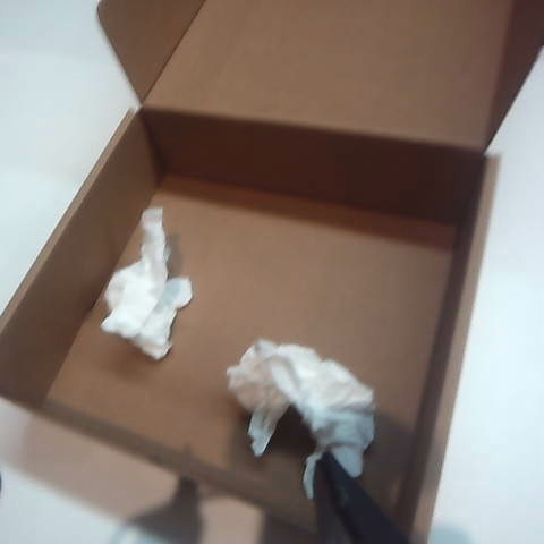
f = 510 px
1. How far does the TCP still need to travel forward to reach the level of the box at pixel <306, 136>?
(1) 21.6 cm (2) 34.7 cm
(1) 21.6 cm
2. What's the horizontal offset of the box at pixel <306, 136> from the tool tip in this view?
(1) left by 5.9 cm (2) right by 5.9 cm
(2) right by 5.9 cm
